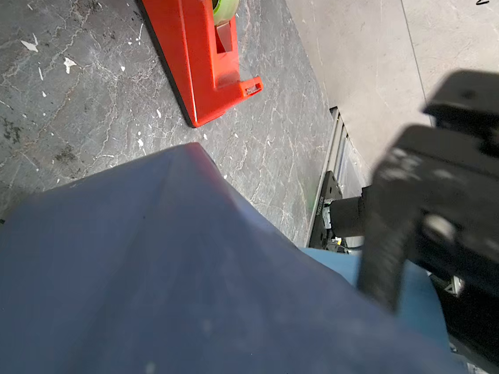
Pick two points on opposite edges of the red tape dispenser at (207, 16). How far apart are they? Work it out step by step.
True size ≈ 7.9 cm
Edge pixels: (156, 38), (238, 4)
Apparent size = √((238 - 156)² + (38 - 4)²) = 89 px
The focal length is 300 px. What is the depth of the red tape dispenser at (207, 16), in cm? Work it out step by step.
Distance = focal length × true size / apparent size = 300 × 7.9 / 89 = 26.6 cm
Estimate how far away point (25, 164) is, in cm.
17.8
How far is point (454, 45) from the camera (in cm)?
58.5
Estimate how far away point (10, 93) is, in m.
0.18
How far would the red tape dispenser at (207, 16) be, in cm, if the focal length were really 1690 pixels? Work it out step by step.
Distance = focal length × true size / apparent size = 1690 × 7.9 / 89 = 150.0 cm
